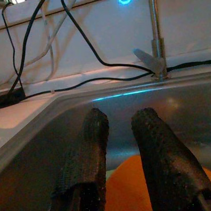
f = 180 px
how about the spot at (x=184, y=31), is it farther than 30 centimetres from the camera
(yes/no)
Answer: Yes
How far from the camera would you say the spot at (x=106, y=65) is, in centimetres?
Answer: 39.9 centimetres
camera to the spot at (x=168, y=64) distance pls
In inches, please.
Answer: 16.8 inches
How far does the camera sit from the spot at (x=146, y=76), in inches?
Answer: 16.9 inches
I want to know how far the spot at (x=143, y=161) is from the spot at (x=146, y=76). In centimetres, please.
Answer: 37.6 centimetres
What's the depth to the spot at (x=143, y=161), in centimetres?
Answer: 7.6 centimetres
